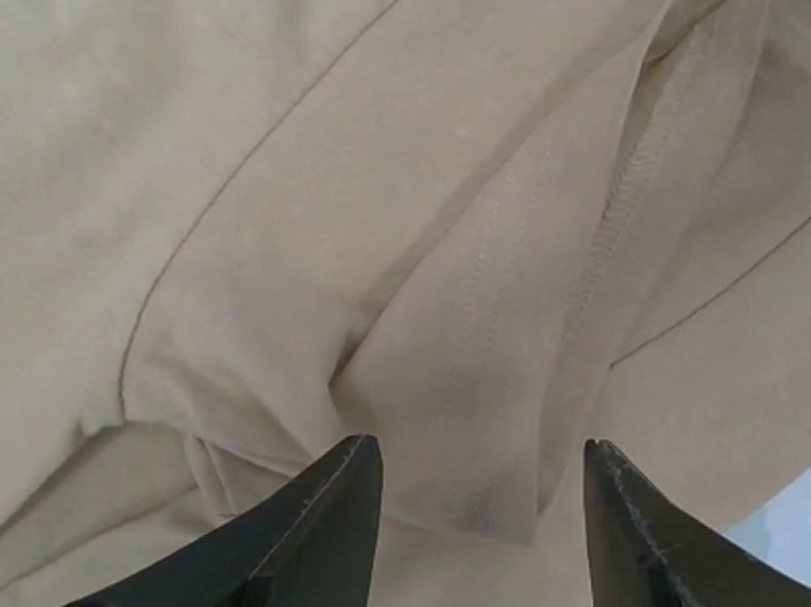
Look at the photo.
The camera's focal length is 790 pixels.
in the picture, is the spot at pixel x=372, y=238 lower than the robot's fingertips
no

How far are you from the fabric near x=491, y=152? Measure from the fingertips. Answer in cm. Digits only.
8.5

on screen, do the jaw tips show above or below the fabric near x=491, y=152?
below

